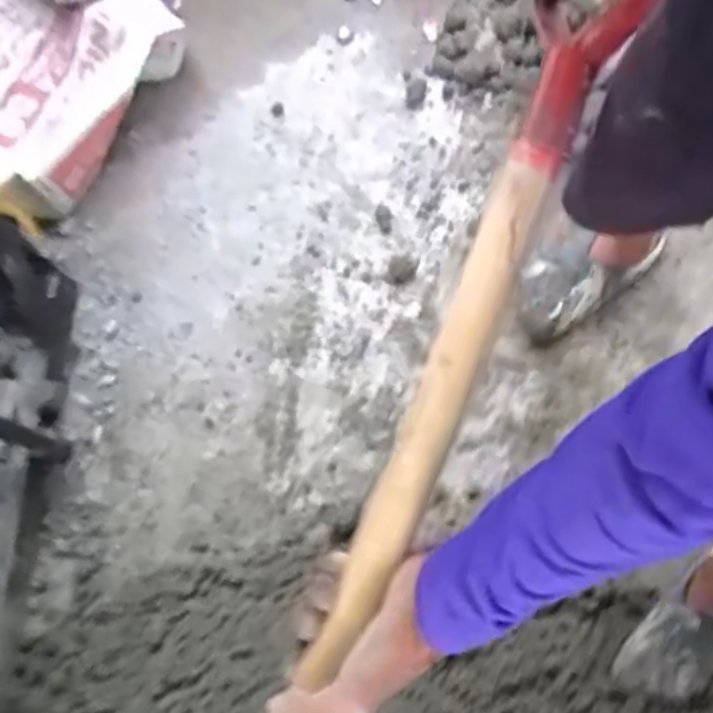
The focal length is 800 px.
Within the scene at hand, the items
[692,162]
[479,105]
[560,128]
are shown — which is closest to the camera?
[560,128]

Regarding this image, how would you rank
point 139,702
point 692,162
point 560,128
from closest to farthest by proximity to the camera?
point 560,128 < point 692,162 < point 139,702

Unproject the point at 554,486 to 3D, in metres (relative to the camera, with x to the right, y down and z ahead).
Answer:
(0.102, 0.067, 0.400)

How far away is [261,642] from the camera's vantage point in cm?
111.8

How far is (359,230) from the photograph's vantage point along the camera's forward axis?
134.8cm

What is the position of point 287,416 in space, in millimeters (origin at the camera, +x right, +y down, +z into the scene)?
(-99, 93, 1266)

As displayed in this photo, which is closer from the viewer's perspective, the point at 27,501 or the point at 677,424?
the point at 677,424

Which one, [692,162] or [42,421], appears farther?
[42,421]

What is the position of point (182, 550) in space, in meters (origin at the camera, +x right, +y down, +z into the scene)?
(-0.248, 0.288, 1.237)

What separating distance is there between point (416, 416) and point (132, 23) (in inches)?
46.64

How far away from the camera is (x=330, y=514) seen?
1215mm

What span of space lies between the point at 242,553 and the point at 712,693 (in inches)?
27.25

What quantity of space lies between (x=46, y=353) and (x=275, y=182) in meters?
0.448

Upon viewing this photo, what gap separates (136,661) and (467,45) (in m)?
1.108

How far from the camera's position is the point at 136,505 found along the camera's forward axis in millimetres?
1280

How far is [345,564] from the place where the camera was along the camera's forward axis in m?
0.515

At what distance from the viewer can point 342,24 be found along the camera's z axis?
4.794ft

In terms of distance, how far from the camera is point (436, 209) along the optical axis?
1340mm

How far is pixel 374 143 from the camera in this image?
1398 millimetres

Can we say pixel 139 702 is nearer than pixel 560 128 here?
No

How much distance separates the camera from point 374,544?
0.499 m

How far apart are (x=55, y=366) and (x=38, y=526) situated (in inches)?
9.58

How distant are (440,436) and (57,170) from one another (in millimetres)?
1033
